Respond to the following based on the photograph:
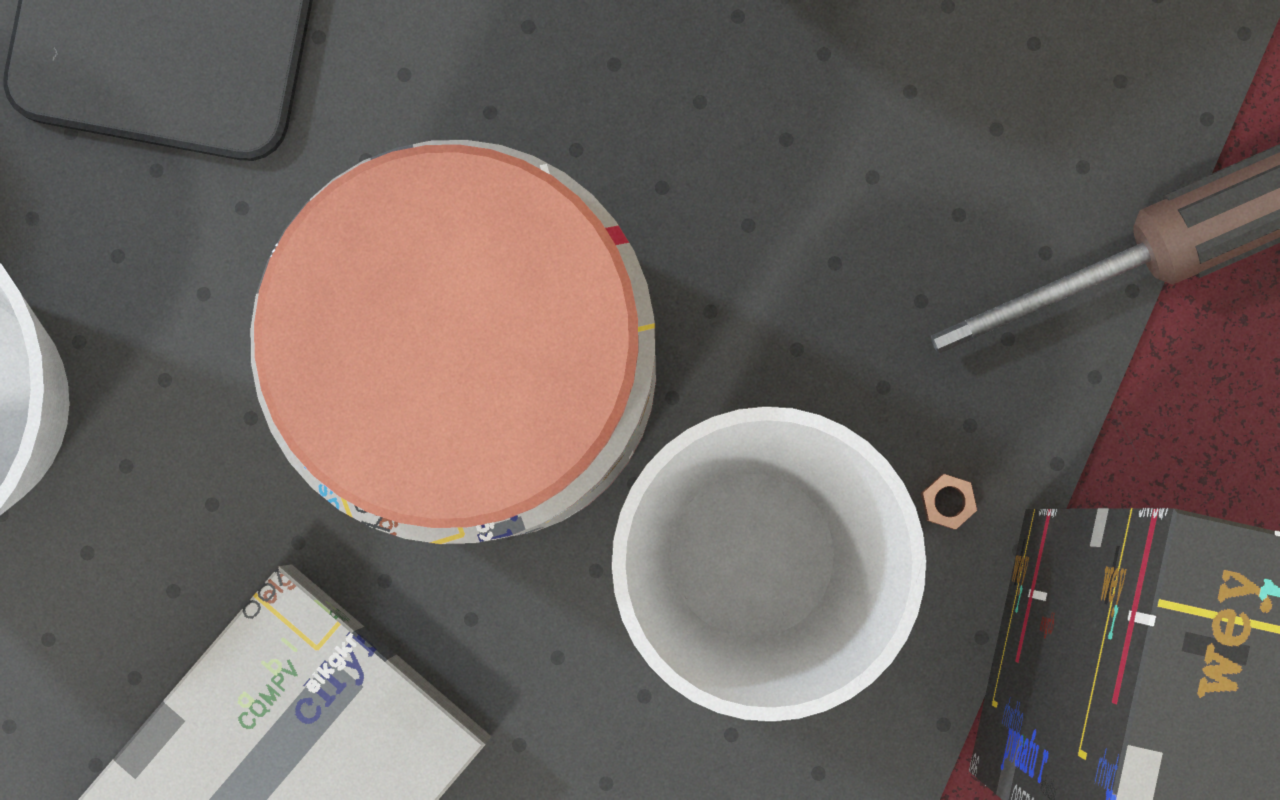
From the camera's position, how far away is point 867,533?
24.82 inches

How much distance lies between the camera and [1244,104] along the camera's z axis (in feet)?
2.278

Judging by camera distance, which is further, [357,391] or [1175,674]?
[357,391]

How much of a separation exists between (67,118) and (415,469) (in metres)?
0.196

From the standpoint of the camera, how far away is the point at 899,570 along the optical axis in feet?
1.946

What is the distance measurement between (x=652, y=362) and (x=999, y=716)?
0.151 meters

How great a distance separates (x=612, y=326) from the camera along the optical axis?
21.54 inches

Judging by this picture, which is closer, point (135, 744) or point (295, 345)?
point (295, 345)

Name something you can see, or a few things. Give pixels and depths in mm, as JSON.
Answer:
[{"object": "nut", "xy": [965, 495], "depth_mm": 682}]

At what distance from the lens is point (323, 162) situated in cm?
69.4

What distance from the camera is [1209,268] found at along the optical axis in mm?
677

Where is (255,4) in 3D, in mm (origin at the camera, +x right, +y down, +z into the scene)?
(-102, -105, 687)

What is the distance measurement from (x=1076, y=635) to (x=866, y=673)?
48mm

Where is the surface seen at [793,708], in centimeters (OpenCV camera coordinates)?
(3.4, 6.9, 57.8)

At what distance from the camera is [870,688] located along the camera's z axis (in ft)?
2.252

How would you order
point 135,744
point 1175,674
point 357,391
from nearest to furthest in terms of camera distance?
point 1175,674, point 357,391, point 135,744

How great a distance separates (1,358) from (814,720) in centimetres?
23.6

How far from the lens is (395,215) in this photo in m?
0.548
